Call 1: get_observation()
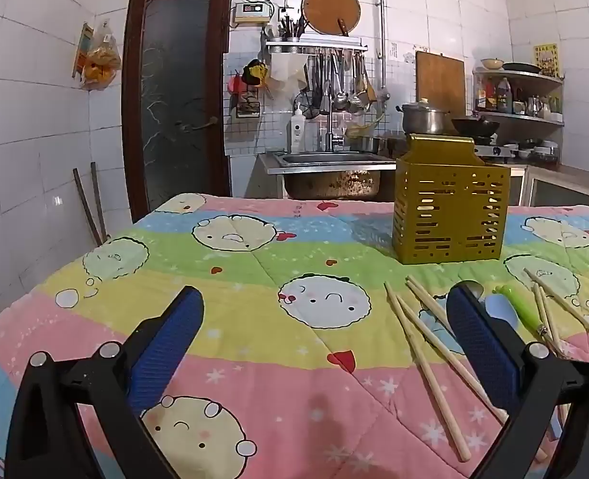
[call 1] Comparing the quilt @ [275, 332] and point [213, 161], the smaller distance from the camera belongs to the quilt @ [275, 332].
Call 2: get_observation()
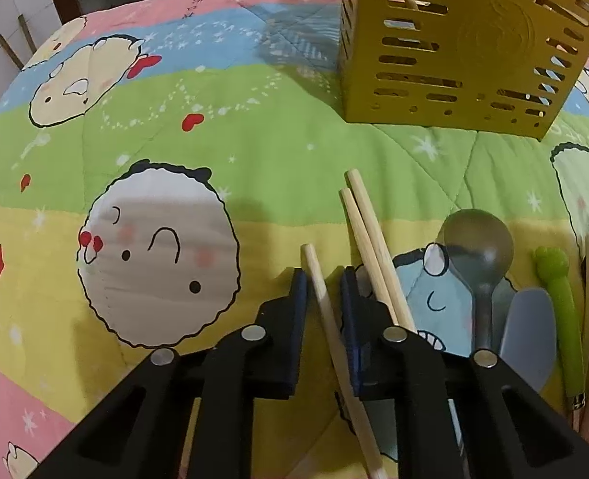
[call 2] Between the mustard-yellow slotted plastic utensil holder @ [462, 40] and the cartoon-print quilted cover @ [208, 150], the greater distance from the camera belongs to the cartoon-print quilted cover.
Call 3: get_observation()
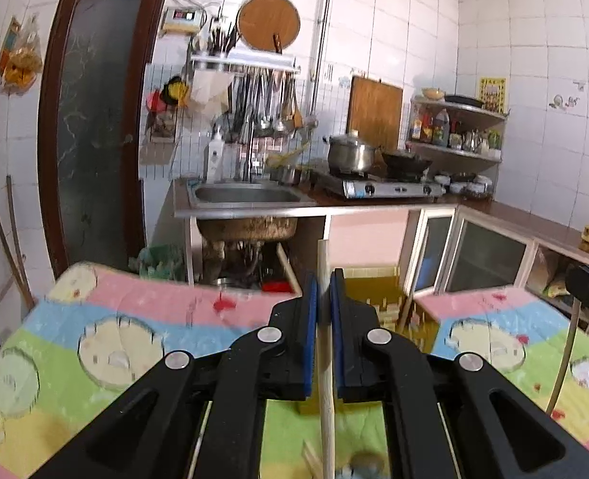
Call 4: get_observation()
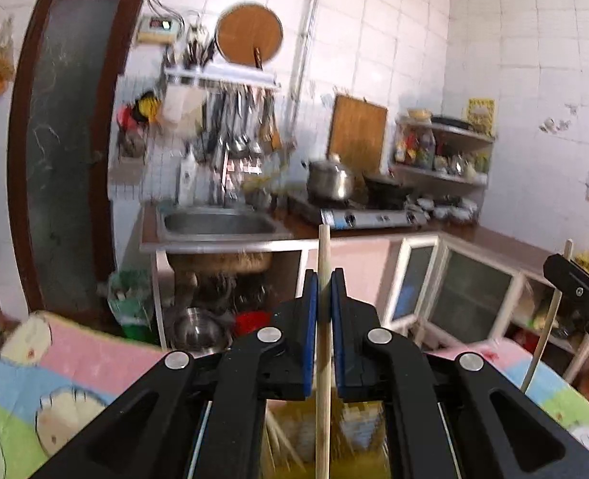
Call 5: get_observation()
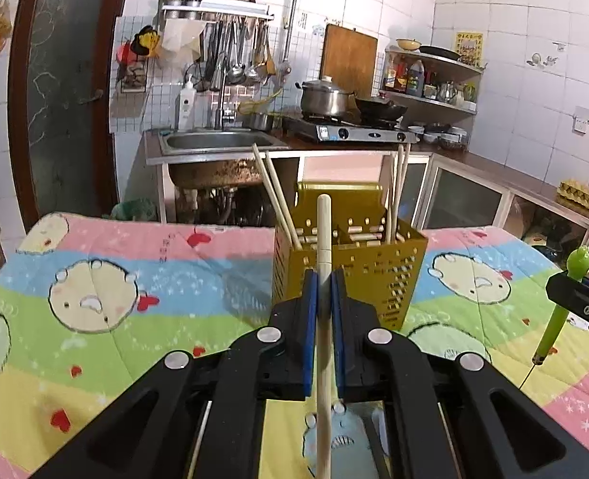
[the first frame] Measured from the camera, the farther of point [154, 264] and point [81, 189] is point [81, 189].
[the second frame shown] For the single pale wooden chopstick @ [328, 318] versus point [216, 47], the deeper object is point [216, 47].
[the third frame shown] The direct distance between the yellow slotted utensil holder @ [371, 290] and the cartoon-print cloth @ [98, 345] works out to 39 centimeters.
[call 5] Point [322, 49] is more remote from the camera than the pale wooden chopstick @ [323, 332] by 141 centimeters.
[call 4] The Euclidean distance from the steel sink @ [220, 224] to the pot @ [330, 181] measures 54 centimeters.
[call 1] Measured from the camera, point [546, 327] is 19 centimeters away.
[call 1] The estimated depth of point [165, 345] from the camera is 8 centimeters.
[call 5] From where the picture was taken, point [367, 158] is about 143 centimeters away.
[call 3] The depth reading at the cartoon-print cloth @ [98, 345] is 34 centimeters.
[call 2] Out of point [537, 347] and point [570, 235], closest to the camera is point [537, 347].
